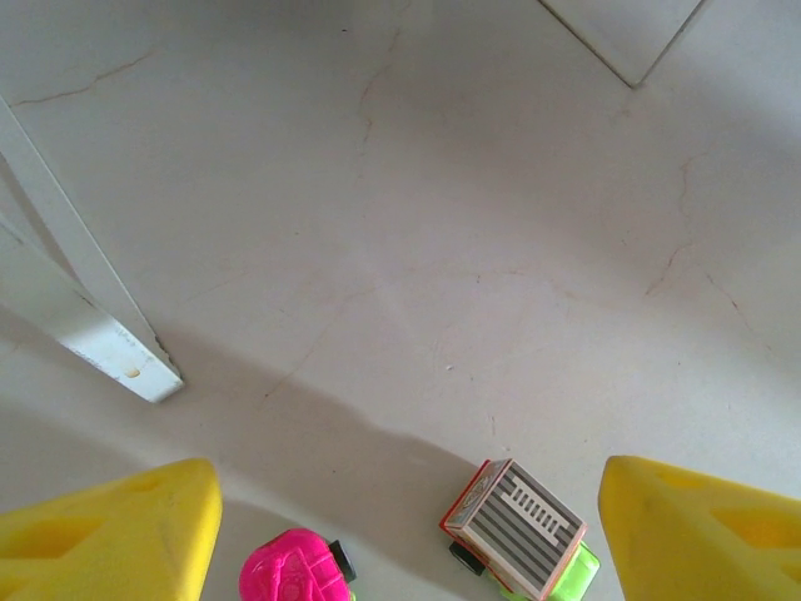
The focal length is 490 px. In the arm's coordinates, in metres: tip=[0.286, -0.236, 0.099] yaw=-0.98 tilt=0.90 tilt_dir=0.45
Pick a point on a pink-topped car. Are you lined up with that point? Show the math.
Pink-topped car: at (295, 569)
Where the gripper would land if lowered straight down: (366, 505)
Error right in the image ≈ -0.023 m
Error up in the image ≈ -0.017 m
Image right, in the arm's axes = (cos(yaw), sin(yaw)) = (cos(-0.98), sin(-0.98)) = (0.557, -0.830)
Image up, in the arm's axes = (-sin(yaw), cos(yaw)) = (0.830, 0.557)
Move = error right × image right + error up × image up = -0.023 × (0.557, -0.830) + (-0.017) × (0.830, 0.557) = (-0.027, 0.010) m
Goal = tip + move = (0.286, -0.236) + (-0.027, 0.010) = (0.259, -0.226) m
Length of the move = √((-0.027)² + 0.010²) = 0.029 m
Lined up (within 0.02 m)? 0.029 ≥ 0.02, so no
